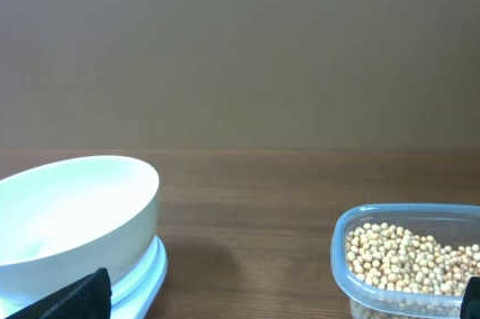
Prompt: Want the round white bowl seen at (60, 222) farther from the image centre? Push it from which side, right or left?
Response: Right

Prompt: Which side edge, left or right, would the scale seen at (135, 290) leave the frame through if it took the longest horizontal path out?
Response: Right

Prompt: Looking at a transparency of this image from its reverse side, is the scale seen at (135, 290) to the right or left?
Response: Right

